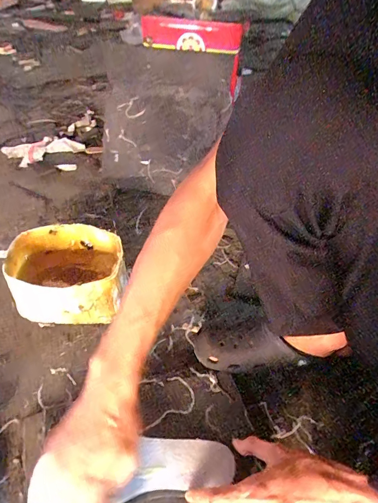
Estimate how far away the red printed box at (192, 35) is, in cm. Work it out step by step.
Edge pixels: (141, 30), (242, 39)
Physical size ≈ 24.5 cm
Size in pixels = √((242 - 141)² + (39 - 30)²) = 101 px
Focal length ≈ 350 px
Depth = focal length × physical size / size in pixels = 350 × 24.5 / 101 = 84.9 cm
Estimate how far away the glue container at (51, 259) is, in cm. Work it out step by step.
Edge pixels: (3, 274), (127, 274)
Physical size ≈ 21.9 cm
Size in pixels = 127 - 3 = 124 px
Depth = focal length × physical size / size in pixels = 350 × 21.9 / 124 = 61.8 cm
